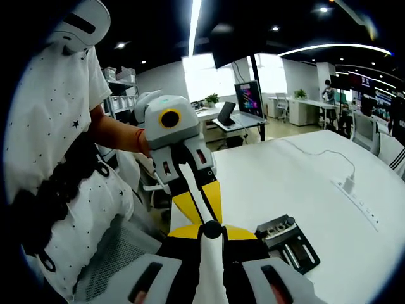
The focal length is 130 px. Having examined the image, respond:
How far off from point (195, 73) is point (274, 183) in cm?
433.3

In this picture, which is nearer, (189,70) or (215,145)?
(215,145)

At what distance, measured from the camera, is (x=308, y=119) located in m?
2.741

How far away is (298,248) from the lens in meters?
0.183

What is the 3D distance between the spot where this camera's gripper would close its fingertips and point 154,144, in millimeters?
126

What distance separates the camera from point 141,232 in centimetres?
24.3

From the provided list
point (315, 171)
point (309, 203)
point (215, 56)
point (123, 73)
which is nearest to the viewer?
point (309, 203)

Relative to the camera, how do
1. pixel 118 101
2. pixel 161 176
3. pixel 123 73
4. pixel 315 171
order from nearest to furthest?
pixel 161 176 < pixel 315 171 < pixel 118 101 < pixel 123 73

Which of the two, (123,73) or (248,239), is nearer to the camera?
(248,239)

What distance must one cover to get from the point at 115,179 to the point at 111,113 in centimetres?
185.5

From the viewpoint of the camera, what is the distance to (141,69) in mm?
3382

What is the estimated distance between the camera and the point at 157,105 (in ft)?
0.491

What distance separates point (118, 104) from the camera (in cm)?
171.1

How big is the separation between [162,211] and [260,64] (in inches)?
196.16

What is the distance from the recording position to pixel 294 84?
367.3 centimetres

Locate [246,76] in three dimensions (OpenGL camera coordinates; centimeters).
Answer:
(122.0, 271.3, -363.0)

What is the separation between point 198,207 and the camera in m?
0.386

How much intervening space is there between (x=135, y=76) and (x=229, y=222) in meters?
3.244

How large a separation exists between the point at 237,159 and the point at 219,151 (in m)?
0.133

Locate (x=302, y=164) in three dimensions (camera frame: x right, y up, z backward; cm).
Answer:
(39.3, -1.6, -46.3)

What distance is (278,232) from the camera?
0.216m

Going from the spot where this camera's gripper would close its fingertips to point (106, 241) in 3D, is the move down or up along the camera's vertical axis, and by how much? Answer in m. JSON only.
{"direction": "down", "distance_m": 0.089}

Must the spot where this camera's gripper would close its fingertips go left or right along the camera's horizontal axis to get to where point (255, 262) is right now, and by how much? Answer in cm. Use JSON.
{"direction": "right", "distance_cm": 1.9}

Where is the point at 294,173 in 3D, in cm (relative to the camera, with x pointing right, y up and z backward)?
(32.5, -4.8, -43.0)

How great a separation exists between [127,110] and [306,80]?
6013 millimetres

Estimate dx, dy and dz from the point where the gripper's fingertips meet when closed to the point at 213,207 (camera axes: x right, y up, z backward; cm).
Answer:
(0.2, 1.1, -1.2)

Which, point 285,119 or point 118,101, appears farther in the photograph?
point 285,119
